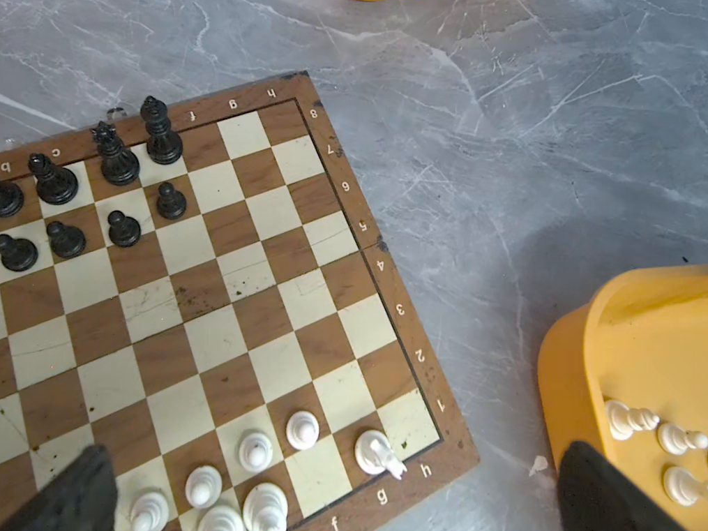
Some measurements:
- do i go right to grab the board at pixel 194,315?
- No.
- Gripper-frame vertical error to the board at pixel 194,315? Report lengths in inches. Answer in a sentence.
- In the end effector's frame, the vertical correction needed to align with the board at pixel 194,315 is 2.8in down.
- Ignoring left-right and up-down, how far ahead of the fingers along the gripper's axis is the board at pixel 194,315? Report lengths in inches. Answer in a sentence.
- Along the gripper's pointing direction, the board at pixel 194,315 lies ahead of the fingertips by 5.3in.
